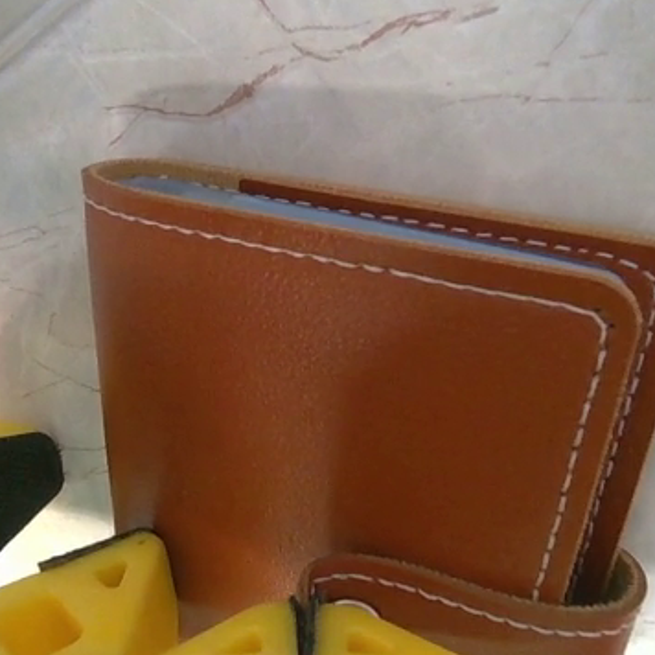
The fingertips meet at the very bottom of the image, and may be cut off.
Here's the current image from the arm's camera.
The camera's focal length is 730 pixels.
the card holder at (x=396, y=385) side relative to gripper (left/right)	right
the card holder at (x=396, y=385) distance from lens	3 in
